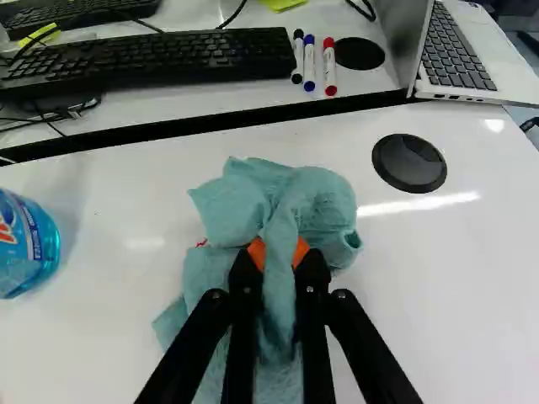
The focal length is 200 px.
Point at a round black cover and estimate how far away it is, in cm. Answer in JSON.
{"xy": [408, 162], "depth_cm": 24.8}
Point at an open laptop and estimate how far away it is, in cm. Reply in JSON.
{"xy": [459, 55], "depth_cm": 31.4}
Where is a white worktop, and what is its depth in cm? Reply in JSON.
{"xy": [438, 320], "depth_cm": 18.3}
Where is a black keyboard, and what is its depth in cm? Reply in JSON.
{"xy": [169, 59], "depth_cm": 28.3}
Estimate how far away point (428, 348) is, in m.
0.175
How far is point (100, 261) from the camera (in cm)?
20.7
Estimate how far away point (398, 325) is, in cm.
18.3
